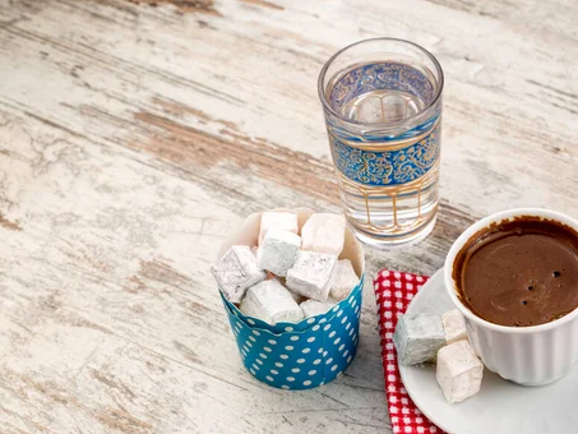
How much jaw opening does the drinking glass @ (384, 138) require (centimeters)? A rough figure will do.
5 cm
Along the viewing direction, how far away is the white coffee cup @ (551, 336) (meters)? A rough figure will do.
0.60 m
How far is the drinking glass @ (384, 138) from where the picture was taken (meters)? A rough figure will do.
0.66 m
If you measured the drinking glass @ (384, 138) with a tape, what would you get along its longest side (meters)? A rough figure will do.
0.10 m
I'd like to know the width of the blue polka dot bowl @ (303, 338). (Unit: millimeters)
55 mm
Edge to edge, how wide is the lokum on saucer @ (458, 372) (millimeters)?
19 mm
